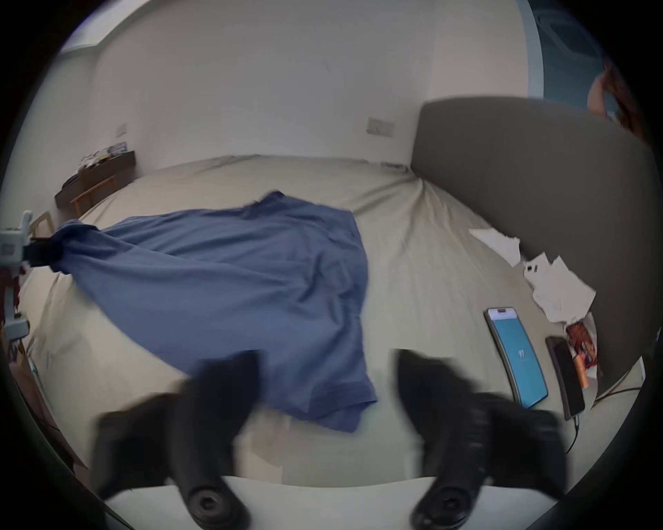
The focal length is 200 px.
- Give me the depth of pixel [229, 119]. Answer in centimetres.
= 94.0
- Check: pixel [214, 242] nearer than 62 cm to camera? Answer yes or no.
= yes
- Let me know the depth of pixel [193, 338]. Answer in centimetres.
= 18.1
